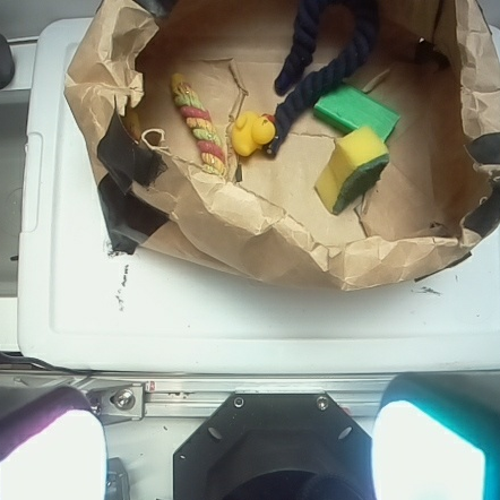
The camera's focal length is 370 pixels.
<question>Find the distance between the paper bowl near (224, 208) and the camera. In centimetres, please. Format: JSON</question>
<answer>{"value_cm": 17.5}</answer>
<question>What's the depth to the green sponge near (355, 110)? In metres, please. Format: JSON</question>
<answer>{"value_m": 0.279}</answer>
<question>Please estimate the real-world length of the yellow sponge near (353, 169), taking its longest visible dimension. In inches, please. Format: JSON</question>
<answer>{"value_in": 2.5}</answer>
